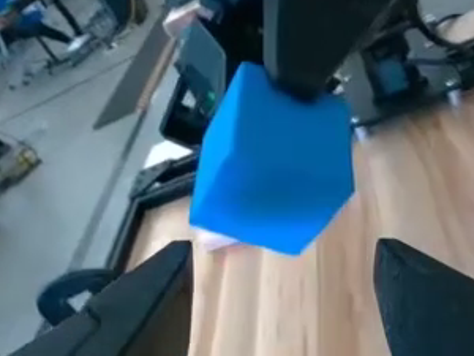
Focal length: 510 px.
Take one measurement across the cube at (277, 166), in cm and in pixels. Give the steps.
Real size ≈ 3.5 cm
Edge pixels: (248, 244), (302, 102)
Size in pixels = √((302 − 248)² + (244 − 102)²) = 152 px
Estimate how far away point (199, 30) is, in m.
0.188
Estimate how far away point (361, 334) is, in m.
0.391
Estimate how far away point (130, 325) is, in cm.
6.8
